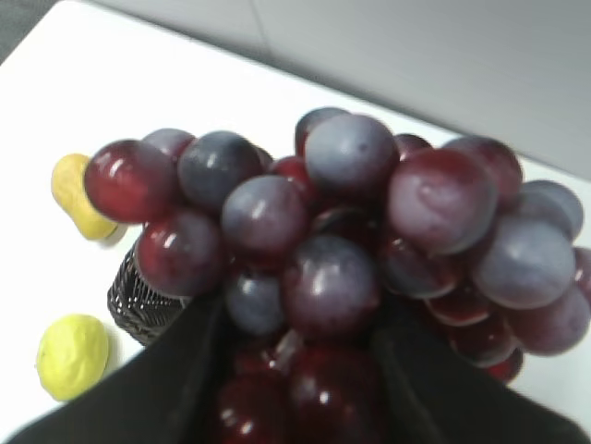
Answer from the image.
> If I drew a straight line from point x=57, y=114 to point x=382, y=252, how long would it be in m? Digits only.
0.634
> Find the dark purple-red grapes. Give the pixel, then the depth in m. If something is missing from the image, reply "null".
x=342, y=231, 0.103 meters
